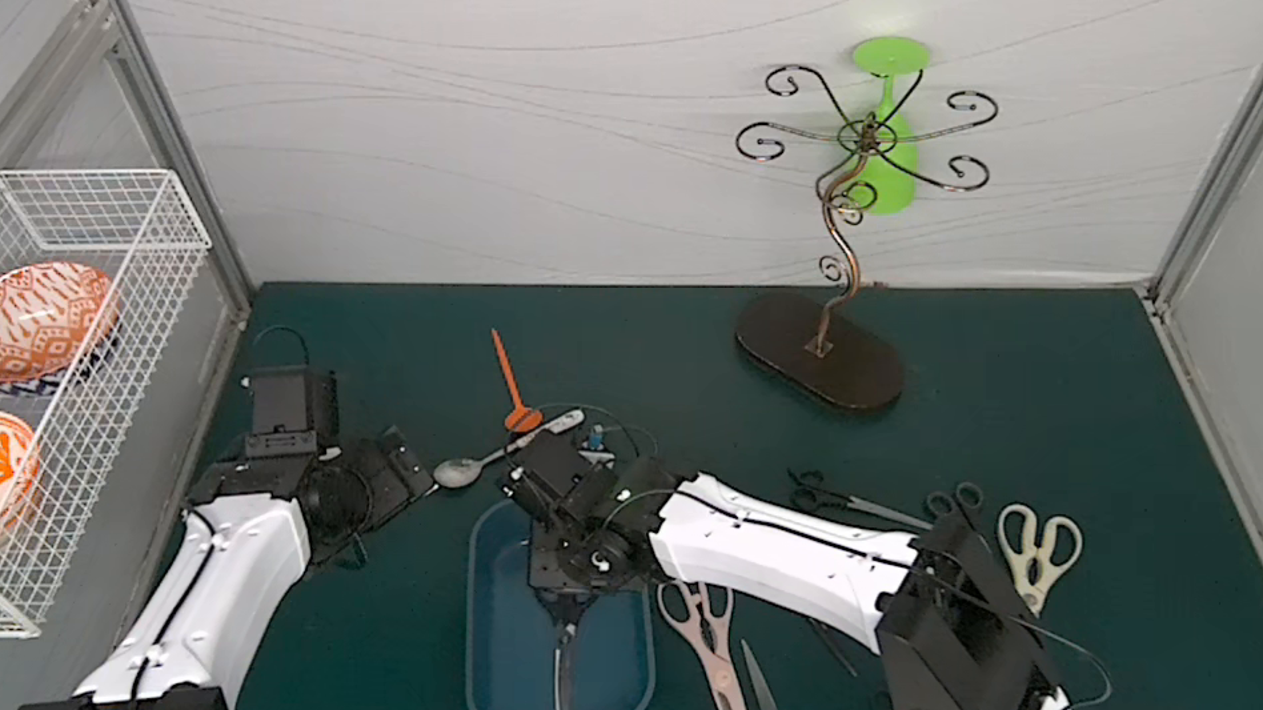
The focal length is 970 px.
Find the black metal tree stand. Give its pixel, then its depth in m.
(836, 355), 1.151 m
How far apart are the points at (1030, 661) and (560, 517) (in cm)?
34.1
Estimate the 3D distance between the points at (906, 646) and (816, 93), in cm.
61.0
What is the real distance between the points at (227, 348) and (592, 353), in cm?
46.9
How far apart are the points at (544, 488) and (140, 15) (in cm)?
66.6
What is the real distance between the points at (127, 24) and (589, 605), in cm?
73.2
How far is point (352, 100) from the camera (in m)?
1.046
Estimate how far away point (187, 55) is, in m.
0.998
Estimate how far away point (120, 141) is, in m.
1.002
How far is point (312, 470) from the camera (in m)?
0.649
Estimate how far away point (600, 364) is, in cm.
116.0
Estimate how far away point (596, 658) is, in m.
0.916
